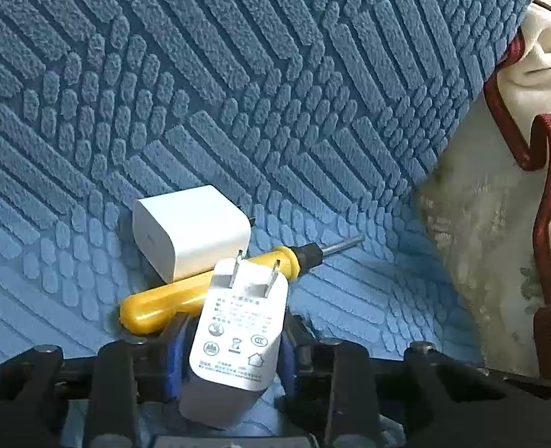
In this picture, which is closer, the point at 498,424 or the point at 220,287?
the point at 498,424

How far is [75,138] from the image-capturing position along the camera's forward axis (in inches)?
6.61

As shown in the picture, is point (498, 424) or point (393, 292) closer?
point (498, 424)

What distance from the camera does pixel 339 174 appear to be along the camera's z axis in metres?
0.255

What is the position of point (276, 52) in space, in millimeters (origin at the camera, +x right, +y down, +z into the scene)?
(2, -79, 180)

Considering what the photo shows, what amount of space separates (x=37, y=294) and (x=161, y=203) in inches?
2.98

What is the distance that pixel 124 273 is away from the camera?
194mm

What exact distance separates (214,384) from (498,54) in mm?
250

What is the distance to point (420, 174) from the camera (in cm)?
28.3

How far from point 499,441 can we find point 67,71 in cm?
18.0

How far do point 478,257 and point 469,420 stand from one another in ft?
0.749

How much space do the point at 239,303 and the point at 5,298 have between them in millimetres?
111

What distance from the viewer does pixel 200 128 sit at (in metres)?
0.194

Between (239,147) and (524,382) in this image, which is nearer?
(524,382)

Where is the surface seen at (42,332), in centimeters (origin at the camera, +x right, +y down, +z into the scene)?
(-10.1, 4.8, 15.7)

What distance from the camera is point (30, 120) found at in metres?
0.150

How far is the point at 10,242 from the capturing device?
17.3 cm

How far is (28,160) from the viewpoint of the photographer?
163 millimetres

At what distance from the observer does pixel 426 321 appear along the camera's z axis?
0.847ft

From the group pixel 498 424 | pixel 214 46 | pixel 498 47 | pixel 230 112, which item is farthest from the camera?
pixel 498 47

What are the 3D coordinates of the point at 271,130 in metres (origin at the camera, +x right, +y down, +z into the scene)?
(-0.001, -0.049, 0.212)

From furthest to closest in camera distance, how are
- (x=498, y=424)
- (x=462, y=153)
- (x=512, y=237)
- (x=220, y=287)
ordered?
(x=462, y=153)
(x=512, y=237)
(x=220, y=287)
(x=498, y=424)

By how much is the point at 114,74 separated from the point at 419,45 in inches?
6.21
